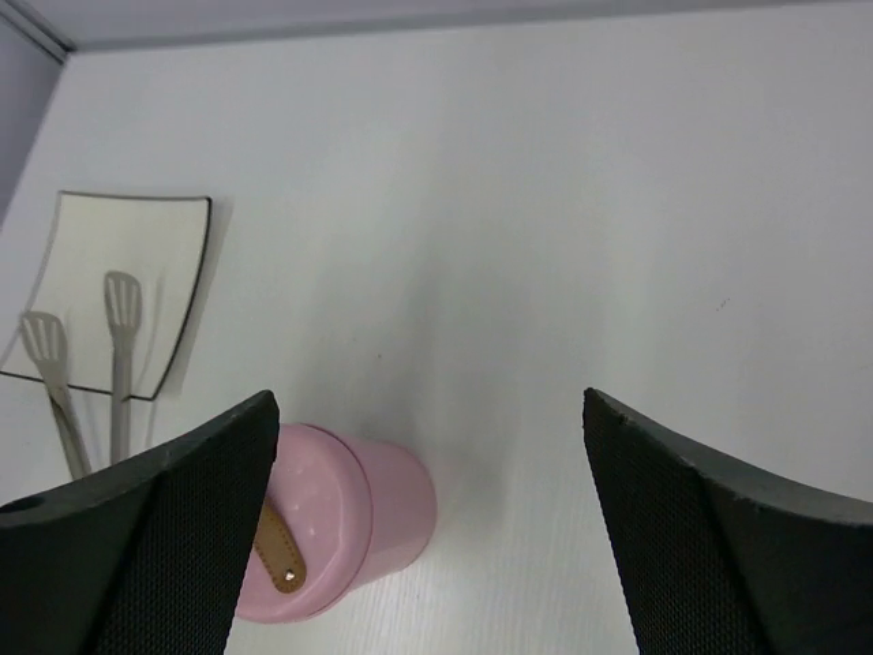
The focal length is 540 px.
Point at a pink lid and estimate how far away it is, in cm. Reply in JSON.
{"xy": [319, 490], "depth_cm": 28.2}
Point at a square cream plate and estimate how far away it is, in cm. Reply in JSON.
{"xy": [143, 238], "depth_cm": 58.1}
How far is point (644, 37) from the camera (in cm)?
49.4
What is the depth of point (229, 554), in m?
0.114
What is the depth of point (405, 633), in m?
0.404
